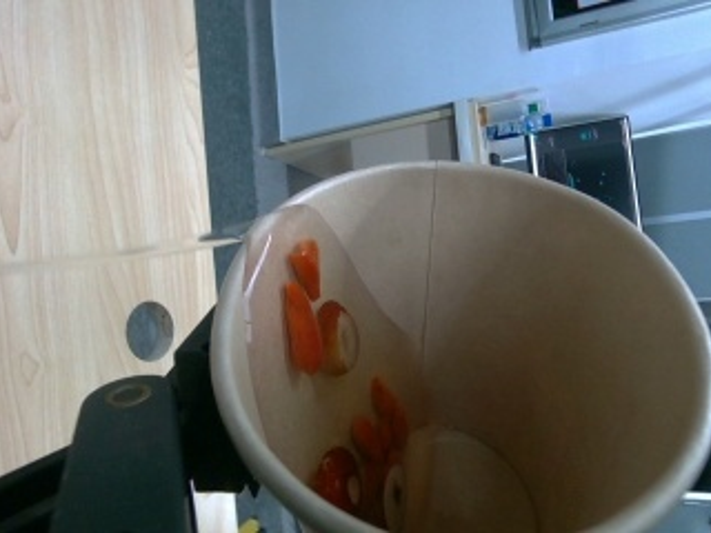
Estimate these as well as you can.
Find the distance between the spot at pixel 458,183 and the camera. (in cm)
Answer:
Roughly 10.1 cm.
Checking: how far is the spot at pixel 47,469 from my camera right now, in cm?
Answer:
Roughly 6.7 cm.
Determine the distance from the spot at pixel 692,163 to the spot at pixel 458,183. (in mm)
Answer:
Roughly 2136 mm.
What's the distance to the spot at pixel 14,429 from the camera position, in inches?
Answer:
Roughly 12.2 in.
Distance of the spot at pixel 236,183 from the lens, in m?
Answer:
Roughly 1.528 m.
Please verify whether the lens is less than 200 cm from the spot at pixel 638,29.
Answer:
Yes.
